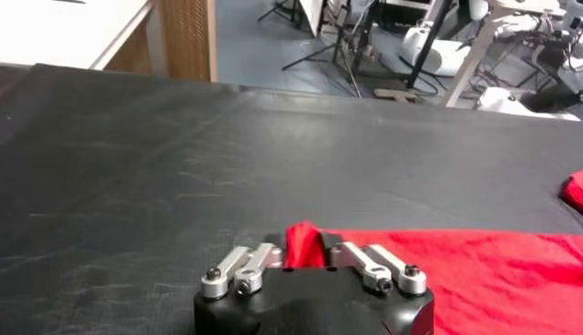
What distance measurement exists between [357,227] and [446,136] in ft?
0.667

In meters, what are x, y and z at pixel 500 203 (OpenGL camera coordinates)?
(0.207, -0.035, -0.294)

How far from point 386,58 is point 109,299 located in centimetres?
289.3

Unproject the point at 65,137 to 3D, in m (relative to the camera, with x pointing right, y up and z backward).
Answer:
(-0.199, 0.028, -0.260)

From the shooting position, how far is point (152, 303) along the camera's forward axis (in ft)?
0.574

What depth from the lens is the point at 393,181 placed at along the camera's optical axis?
291 mm

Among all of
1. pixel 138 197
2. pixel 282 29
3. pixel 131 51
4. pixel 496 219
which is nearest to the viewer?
pixel 138 197

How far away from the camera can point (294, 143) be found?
0.306 m

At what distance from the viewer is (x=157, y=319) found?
0.169 m

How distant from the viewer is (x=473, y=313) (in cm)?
22.0

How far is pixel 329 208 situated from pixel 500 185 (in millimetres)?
200

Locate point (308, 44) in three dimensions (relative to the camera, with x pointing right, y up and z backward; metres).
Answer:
(0.144, 1.095, -2.630)

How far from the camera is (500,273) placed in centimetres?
21.9

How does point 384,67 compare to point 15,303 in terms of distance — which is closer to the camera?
point 15,303

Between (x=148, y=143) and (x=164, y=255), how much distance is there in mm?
118

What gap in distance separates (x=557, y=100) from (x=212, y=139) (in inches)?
88.97

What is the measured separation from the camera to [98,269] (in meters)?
0.184

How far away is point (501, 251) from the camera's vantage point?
9.15 inches

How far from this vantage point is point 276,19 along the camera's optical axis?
9.795 feet

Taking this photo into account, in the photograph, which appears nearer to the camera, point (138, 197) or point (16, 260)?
point (16, 260)

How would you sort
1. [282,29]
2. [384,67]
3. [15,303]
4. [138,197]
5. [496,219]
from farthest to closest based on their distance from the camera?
[282,29]
[384,67]
[496,219]
[138,197]
[15,303]

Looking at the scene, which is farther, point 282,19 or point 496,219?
point 282,19

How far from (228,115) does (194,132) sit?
0.148 feet
